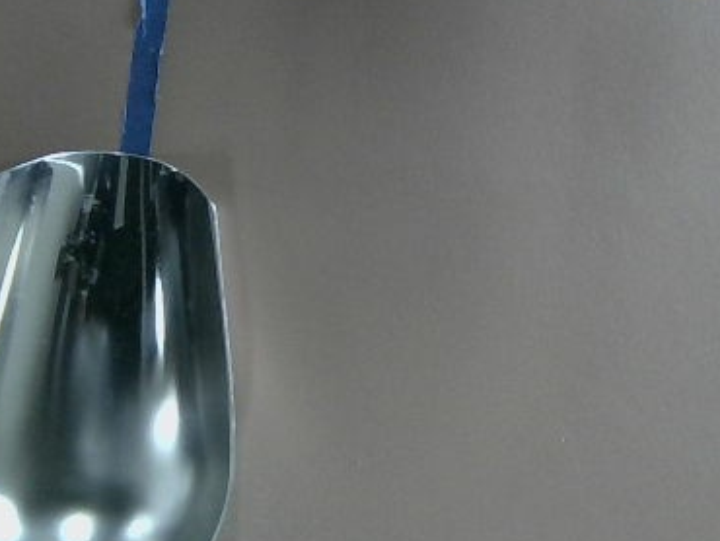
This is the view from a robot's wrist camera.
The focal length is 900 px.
line length the surface at <625, 413> to the shiny metal scoop at <69, 409> = 18.9 cm
true distance the surface at <92, 189> to the surface at <431, 199> = 11.3 cm
the surface at <121, 469> distance from viewpoint = 28.1 cm
the shiny metal scoop at <69, 409> range from camera = 28.1 cm
Distance (the surface at <547, 74>, the surface at <178, 473>) = 18.0 cm
Distance (the surface at <36, 26>, the surface at <121, 469>) = 14.7 cm
